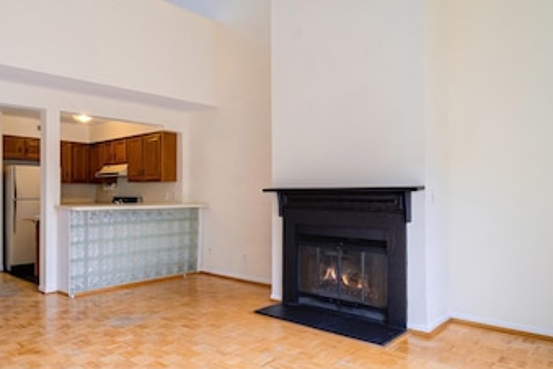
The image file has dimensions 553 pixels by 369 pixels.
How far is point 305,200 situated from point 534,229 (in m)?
1.87

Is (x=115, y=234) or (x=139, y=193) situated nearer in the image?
(x=115, y=234)

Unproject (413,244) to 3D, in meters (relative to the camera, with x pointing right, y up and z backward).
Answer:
(1.12, -0.52, -3.91)

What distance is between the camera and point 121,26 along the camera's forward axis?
4.51m

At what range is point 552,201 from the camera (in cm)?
391

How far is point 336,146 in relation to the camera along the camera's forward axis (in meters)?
4.30

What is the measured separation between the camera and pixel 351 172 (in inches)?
166

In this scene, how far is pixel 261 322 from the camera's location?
12.9 feet

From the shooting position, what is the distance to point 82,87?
4476 mm

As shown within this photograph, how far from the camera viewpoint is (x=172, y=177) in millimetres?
6099

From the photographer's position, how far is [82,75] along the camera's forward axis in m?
4.15

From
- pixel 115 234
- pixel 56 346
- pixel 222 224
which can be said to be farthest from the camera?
pixel 222 224

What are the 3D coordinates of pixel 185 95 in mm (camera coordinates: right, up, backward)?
(-1215, 1149, -5339)

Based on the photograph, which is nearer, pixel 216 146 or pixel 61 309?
pixel 61 309

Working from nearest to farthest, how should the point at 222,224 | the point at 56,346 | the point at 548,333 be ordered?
the point at 56,346, the point at 548,333, the point at 222,224

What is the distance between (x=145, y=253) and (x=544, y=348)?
4.09 m

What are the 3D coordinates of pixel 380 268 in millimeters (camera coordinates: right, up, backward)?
(891, -763, -4059)

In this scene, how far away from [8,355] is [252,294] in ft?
9.04

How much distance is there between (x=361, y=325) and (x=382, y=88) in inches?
83.8

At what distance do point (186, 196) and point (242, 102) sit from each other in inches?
64.9

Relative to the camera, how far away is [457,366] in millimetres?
3214

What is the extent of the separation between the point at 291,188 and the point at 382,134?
993mm

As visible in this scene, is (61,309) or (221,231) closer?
(61,309)
